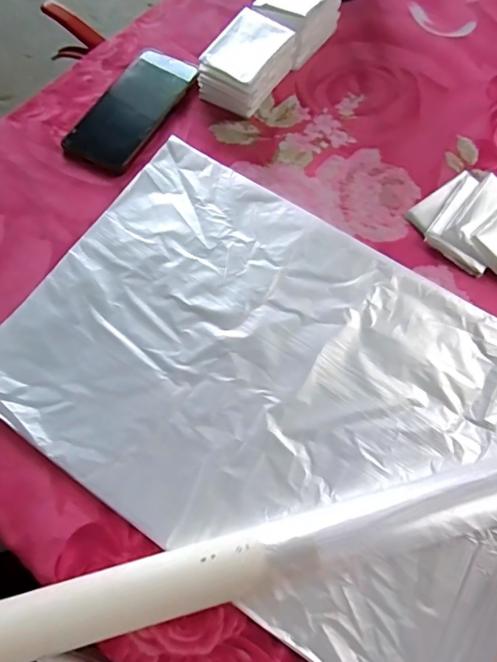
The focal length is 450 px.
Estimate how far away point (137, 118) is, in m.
0.474
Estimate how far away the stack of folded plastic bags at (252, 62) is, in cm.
47.6
